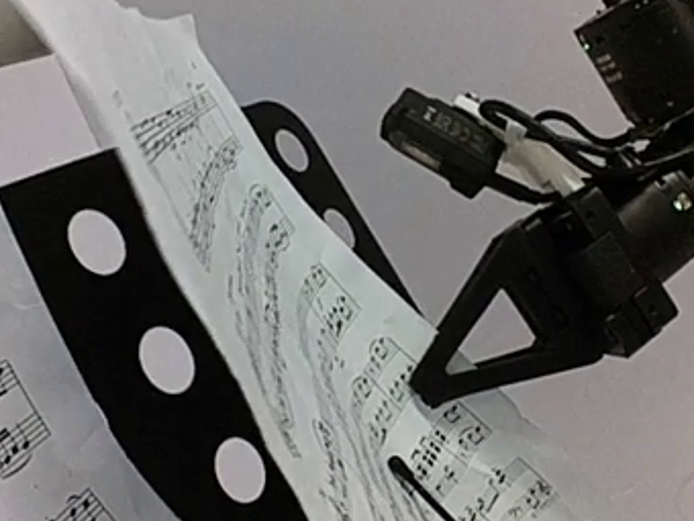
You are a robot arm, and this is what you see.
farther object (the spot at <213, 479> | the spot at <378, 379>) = The spot at <378, 379>
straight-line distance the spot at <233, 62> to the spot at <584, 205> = 512 millimetres
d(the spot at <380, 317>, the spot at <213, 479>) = 129 millimetres
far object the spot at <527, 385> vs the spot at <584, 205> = The spot at <527, 385>
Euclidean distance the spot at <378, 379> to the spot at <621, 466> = 508 millimetres
